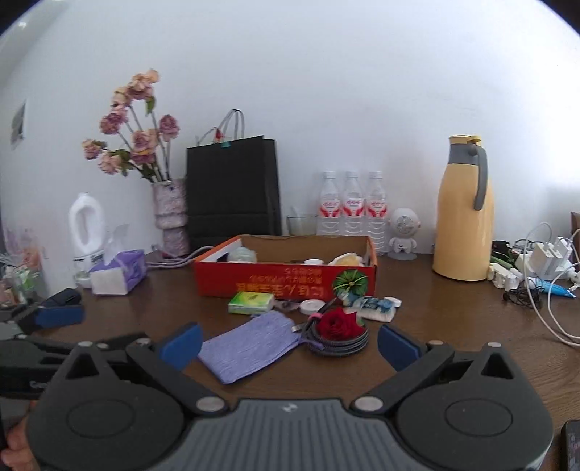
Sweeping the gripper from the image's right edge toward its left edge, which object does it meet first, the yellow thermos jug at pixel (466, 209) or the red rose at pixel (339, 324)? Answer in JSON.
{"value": "the yellow thermos jug"}
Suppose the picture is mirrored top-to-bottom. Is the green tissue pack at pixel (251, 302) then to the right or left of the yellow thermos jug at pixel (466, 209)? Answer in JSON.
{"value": "left"}
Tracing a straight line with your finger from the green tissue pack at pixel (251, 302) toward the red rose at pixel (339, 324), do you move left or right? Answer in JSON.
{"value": "right"}
